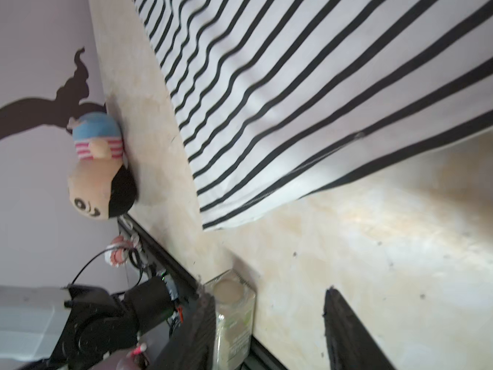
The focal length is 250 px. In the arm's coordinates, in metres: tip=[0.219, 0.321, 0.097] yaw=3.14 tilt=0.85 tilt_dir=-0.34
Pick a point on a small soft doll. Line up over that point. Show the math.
Small soft doll: pixel (100, 181)
Going straight down, the gripper lands at: (366, 230)
Offset right in the image ≈ -0.407 m
Offset up in the image ≈ -0.044 m, after correcting for the viewing angle (in raw pixels, the point is above the landing spot)
Image right, in the arm's axes = (cos(yaw), sin(yaw)) = (cos(3.14), sin(3.14)) = (-1.000, 0.002)
Image up, in the arm's axes = (-sin(yaw), cos(yaw)) = (-0.002, -1.000)
Move = offset right · image right + offset up · image up = -0.407 · (-1.000, 0.002) + (-0.044) · (-0.002, -1.000) = (0.407, 0.043) m
New position = tip + move = (0.219, 0.321) + (0.407, 0.043) = (0.626, 0.364) m
Distance to move = √(0.407² + 0.043²) = 0.409 m
Lined up to begin with (within 0.02 m)? 0.409 ≥ 0.02, so no
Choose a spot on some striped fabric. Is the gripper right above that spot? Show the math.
Striped fabric: pixel (336, 62)
Going straight down, the gripper lands at: (366, 230)
Offset right in the image ≈ -0.023 m
Offset up in the image ≈ 0.093 m
Image right, in the arm's axes = (cos(yaw), sin(yaw)) = (cos(3.14), sin(3.14)) = (-1.000, 0.002)
Image up, in the arm's axes = (-sin(yaw), cos(yaw)) = (-0.002, -1.000)
Move = offset right · image right + offset up · image up = -0.023 · (-1.000, 0.002) + 0.093 · (-0.002, -1.000) = (0.023, -0.093) m
New position = tip + move = (0.219, 0.321) + (0.023, -0.093) = (0.242, 0.228) m
Distance to move = √(0.023² + (-0.093)²) = 0.096 m
Lined up (within 0.02 m)? 0.096 ≥ 0.02, so no
